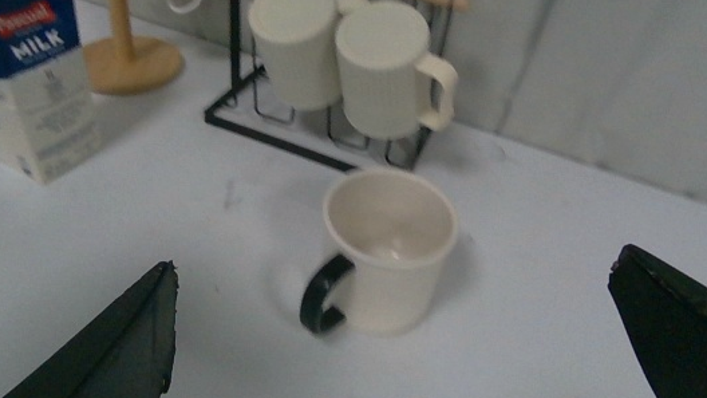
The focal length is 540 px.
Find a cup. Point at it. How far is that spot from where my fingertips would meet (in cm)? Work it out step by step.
Where the fingertips would meet: at (371, 264), depth ≈ 10.0 cm
Cup: at (390, 224), depth ≈ 42.9 cm
Forward = object depth - fingertip depth = 42.9 - 10.0 = 32.9 cm
Right of the fingertips ≈ 4.1 cm
Down from the fingertips ≈ 4.2 cm
Straight-line distance = sqrt(forward^2 + right^2 + down^2) = sqrt(32.9^2 + 4.1^2 + 4.2^2) = 33.4 cm
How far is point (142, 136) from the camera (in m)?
0.54
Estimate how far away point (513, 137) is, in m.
0.59
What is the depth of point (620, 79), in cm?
49.2
